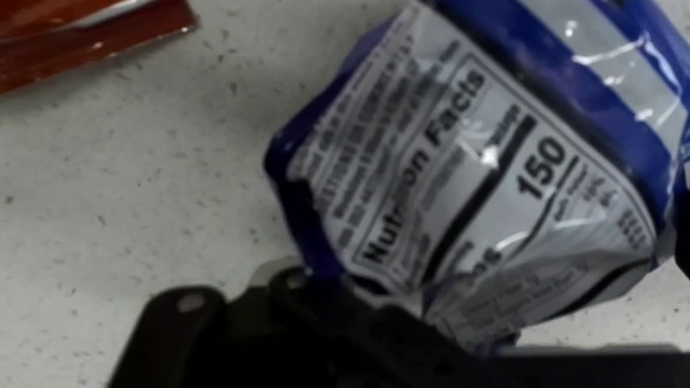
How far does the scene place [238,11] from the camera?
0.170 meters

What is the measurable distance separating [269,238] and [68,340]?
0.302 feet

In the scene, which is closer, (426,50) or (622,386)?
(622,386)

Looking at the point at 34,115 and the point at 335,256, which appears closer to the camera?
the point at 335,256

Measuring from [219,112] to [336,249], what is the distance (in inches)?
3.08

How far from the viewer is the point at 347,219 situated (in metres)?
0.125

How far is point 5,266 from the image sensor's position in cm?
22.5

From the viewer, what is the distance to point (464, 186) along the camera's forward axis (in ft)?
0.380

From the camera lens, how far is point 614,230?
0.400 feet

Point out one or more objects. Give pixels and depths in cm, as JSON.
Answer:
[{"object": "bag", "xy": [497, 140], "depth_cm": 11.4}]

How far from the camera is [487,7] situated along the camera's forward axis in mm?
110

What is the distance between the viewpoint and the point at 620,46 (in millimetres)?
114

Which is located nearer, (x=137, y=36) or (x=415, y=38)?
(x=415, y=38)

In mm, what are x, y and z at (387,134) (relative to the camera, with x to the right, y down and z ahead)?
(9, -12, 119)

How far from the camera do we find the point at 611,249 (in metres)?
0.126

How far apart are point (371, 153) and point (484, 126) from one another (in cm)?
2.3

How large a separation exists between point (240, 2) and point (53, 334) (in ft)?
0.487

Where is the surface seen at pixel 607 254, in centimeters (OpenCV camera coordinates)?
(5.6, 1.3, 12.6)
